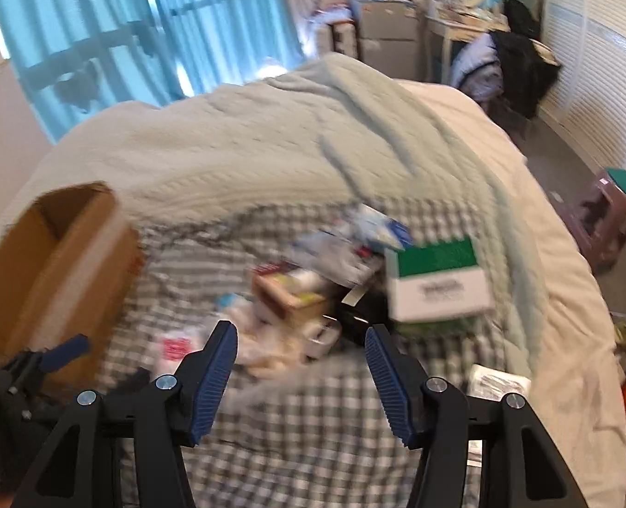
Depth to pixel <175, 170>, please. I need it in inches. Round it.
18 inches

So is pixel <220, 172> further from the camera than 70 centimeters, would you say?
No

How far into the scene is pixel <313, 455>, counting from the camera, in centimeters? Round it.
23 centimeters

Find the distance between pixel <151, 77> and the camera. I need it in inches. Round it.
53 inches

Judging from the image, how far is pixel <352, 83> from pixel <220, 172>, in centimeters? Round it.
35 centimeters

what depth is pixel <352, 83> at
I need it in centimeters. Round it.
54 centimeters

